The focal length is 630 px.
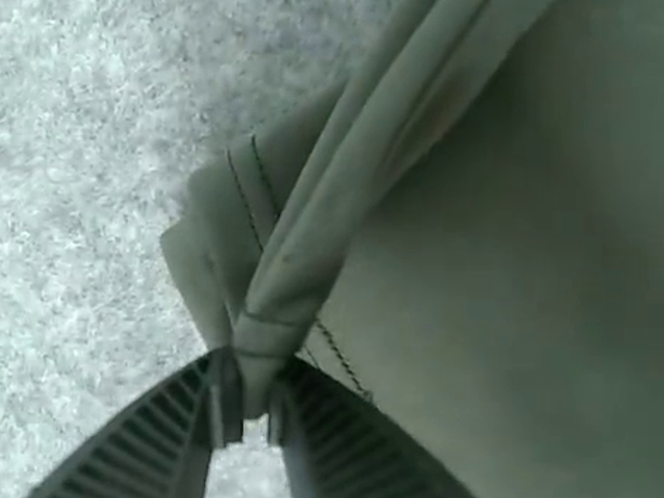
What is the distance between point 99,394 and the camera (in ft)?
0.588

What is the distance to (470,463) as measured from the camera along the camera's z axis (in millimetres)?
167

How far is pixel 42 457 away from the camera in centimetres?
18.6

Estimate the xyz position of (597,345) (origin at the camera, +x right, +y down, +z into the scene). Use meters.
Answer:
(0.063, 0.023, 0.157)

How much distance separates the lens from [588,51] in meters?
0.144

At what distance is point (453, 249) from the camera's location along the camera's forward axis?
0.513 feet

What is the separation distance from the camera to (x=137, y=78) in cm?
16.4

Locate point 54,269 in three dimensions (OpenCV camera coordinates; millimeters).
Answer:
(-78, 6, 175)

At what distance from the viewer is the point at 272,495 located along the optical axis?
178mm

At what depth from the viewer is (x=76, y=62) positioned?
16.6 centimetres

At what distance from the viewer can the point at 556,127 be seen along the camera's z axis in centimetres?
14.8

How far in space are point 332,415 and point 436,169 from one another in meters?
0.068

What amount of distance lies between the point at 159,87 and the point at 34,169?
4.3 cm

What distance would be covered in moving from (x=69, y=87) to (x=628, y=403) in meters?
0.163

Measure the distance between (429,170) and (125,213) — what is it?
8.2 centimetres

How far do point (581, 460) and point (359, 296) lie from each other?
0.224 feet

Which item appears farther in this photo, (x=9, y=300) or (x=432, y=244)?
(x=9, y=300)

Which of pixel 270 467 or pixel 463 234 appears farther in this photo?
pixel 270 467

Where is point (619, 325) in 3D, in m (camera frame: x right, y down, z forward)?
(0.068, 0.018, 0.156)

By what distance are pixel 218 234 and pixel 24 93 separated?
0.230 ft
